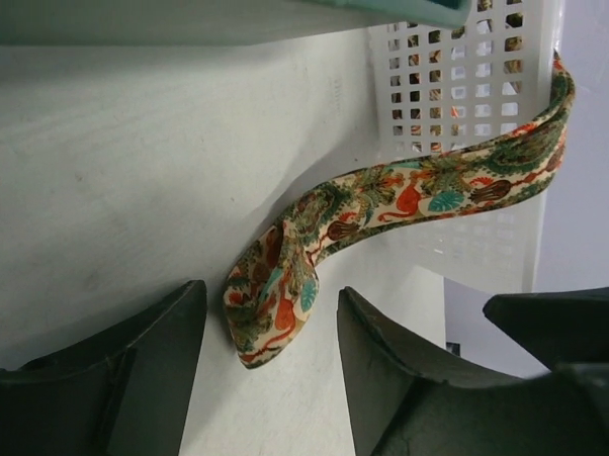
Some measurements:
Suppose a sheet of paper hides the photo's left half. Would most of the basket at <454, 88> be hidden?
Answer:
no
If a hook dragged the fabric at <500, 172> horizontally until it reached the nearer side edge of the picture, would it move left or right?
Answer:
right
